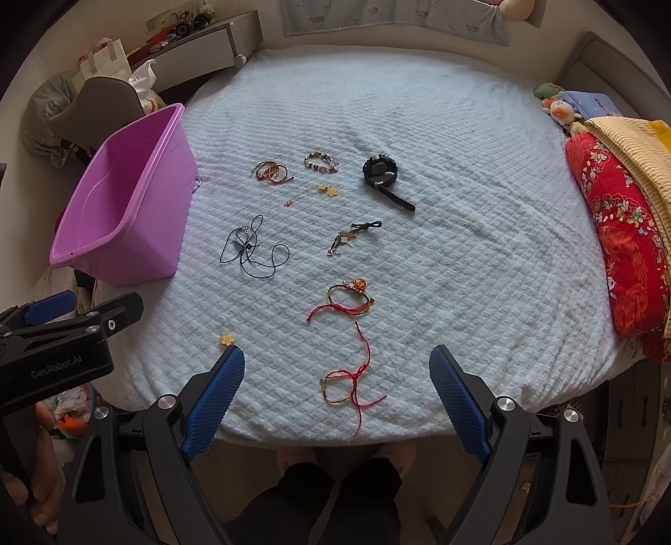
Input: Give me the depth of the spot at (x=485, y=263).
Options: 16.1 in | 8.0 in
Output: 16.1 in
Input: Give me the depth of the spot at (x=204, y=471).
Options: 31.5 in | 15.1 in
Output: 31.5 in
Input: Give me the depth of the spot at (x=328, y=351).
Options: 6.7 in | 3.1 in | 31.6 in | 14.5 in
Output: 14.5 in
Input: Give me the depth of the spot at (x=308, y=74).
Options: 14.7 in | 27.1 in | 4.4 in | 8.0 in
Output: 27.1 in
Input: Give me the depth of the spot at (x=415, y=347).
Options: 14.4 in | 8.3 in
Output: 14.4 in
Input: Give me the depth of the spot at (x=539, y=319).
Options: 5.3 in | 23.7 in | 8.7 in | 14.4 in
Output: 14.4 in
